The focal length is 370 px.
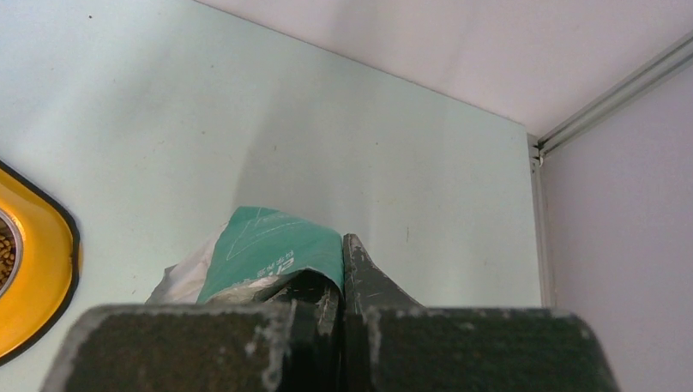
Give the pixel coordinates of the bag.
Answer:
(275, 245)

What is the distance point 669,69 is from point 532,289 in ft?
1.34

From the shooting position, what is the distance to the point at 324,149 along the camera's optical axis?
1.934 ft

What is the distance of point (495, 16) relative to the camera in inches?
22.86

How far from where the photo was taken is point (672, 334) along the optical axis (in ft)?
1.57

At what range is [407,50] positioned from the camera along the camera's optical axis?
659 millimetres

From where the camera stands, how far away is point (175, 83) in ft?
1.82

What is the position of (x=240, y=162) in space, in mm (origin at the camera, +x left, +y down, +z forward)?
(153, -48, 535)

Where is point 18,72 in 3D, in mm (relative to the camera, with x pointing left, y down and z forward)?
(436, -164, 486)

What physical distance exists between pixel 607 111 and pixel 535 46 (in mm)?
197

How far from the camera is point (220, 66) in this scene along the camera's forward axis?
59.3 centimetres

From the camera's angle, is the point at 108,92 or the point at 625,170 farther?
the point at 625,170

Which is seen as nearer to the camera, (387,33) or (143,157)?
(143,157)

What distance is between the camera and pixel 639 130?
60.6 centimetres

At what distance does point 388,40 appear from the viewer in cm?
64.9

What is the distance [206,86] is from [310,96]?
0.17 m

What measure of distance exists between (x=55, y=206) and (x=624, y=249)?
2.618 ft

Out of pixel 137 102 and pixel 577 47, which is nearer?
pixel 137 102
